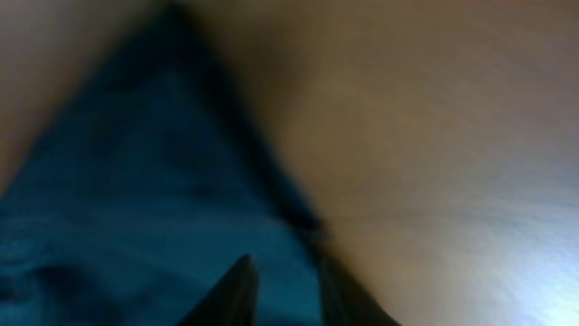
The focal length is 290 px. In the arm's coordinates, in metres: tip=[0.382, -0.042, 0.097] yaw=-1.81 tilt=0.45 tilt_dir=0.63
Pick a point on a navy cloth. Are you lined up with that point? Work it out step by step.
Navy cloth: at (151, 195)
Where the gripper would land: (343, 192)
Offset right in the image ~ -0.163 m
Offset up in the image ~ -0.017 m
Image right, in the arm's axes = (cos(yaw), sin(yaw)) = (cos(-1.81), sin(-1.81)) = (-0.237, -0.972)
Image up, in the arm's axes = (-sin(yaw), cos(yaw)) = (0.972, -0.237)
Move = offset right * image right + offset up * image up = -0.163 * (-0.237, -0.972) + (-0.017) * (0.972, -0.237) = (0.022, 0.162) m
New position = tip + move = (0.382, -0.042) + (0.022, 0.162) = (0.404, 0.120) m
Distance to move = sqrt(0.022**2 + 0.162**2) = 0.163 m
Lined up (within 0.02 m)? 0.163 >= 0.02, so no
